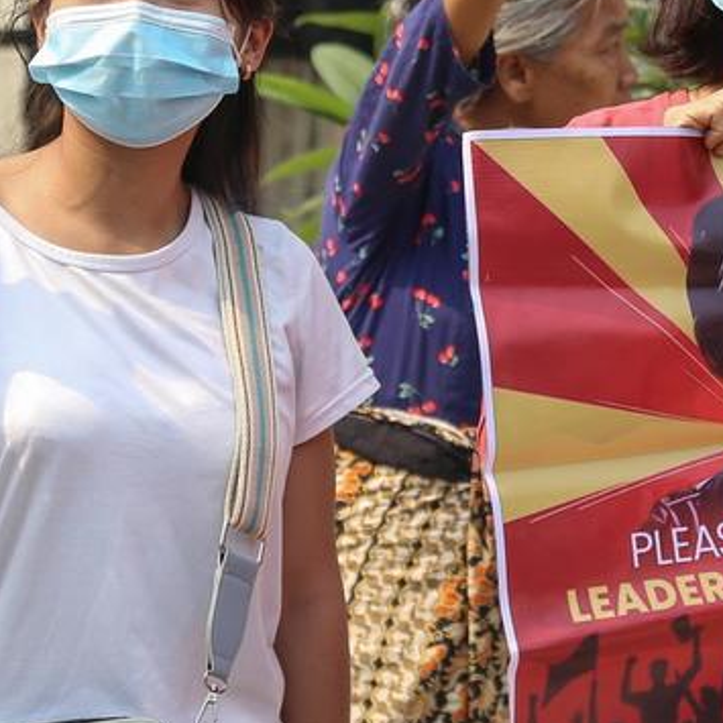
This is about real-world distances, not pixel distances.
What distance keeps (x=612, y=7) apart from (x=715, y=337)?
1372 millimetres

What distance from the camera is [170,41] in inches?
95.4

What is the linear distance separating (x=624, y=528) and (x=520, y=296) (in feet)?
0.82

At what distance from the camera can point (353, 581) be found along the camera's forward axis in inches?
131

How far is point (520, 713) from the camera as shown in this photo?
235 cm

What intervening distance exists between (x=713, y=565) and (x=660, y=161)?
1.33 ft

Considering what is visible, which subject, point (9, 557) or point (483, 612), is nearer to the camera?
point (9, 557)

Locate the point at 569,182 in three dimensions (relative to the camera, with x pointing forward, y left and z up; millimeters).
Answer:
(2419, -208, 180)

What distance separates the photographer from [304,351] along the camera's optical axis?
8.05 ft

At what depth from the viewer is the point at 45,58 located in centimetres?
245

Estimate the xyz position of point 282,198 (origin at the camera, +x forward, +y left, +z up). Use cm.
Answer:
(1012, 33, 68)

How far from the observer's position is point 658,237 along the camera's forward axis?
2.42 meters

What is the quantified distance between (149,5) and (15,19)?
12.2 inches

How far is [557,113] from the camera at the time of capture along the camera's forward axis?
11.9 feet

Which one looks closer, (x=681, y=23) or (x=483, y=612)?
(x=681, y=23)

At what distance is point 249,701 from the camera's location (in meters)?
2.40

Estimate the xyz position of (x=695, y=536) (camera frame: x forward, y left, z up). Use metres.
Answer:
(2.38, -0.33, -0.17)

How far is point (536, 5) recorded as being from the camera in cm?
360

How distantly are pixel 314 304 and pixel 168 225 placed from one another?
0.56ft

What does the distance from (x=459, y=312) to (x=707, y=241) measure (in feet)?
3.04
